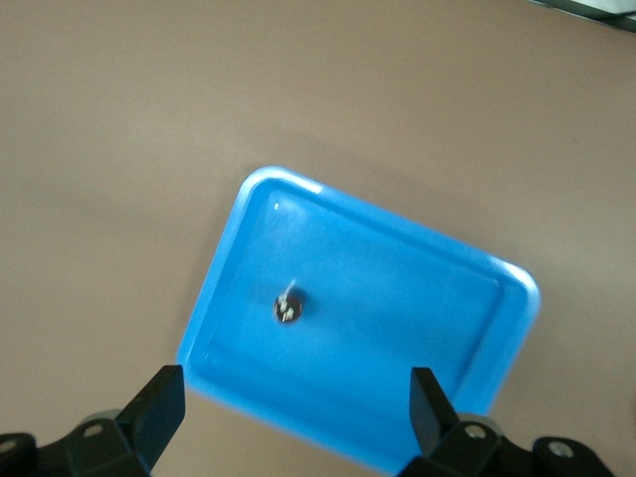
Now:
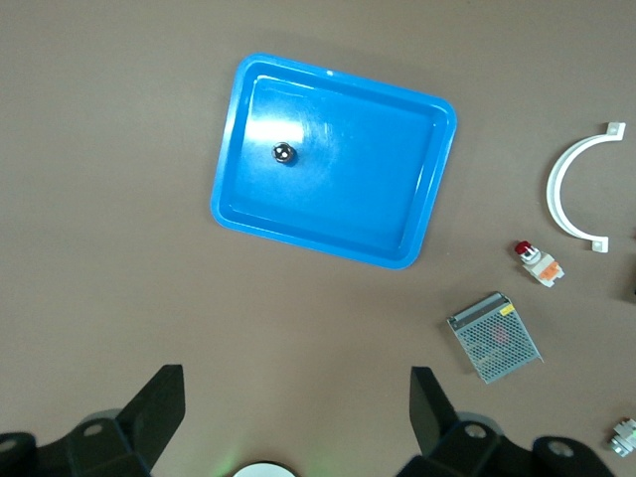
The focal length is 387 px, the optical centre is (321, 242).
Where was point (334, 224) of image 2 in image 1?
[343, 403]
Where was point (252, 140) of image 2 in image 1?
[250, 274]
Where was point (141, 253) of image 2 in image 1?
[73, 395]
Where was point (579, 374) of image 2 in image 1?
out of view
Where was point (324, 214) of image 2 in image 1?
[332, 387]
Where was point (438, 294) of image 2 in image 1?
out of view
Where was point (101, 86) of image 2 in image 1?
[59, 170]
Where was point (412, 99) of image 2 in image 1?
[482, 265]
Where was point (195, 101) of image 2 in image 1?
[180, 210]
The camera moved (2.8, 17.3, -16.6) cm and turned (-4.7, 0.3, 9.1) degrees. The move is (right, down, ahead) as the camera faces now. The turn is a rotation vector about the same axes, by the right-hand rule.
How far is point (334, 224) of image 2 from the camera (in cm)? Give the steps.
In image 1: (343, 403)
Lens distortion: small
With the camera's turn undone = (343, 403) rotated by (4.7, -0.3, -9.1) degrees = (362, 362)
Shift in y = 362 - 224 = 138 px
Pixels from centre = 362 - 242 = 120 px
Depth = (focal length × move down - pixels from centre × move ahead) / shift = (387 × 17.3 - 120 × (-16.6)) / 138 = (6695.1 - (-1992)) / 138 = 8687.1 / 138 = 63.0 cm
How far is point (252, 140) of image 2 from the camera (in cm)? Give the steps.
In image 1: (250, 274)
Lens distortion: small
With the camera's turn undone = (250, 274) rotated by (4.7, -0.3, -9.1) degrees = (252, 253)
Shift in y = 253 - 140 = 113 px
Pixels from centre = 253 - 242 = 11 px
Depth = (focal length × move down - pixels from centre × move ahead) / shift = (387 × 17.3 - 11 × (-16.6)) / 113 = (6695.1 - (-182.6)) / 113 = 6877.7 / 113 = 60.9 cm
